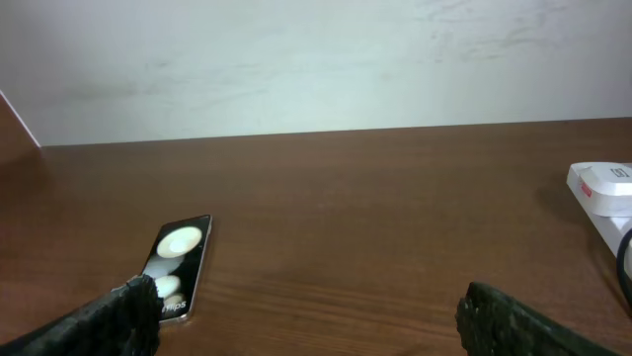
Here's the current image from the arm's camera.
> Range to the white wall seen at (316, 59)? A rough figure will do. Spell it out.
Fifty-eight centimetres.
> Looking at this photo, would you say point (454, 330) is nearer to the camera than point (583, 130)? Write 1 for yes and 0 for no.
1
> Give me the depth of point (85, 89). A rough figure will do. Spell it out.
Seventy-six centimetres.
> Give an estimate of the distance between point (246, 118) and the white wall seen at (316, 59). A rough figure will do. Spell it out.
Twenty centimetres.
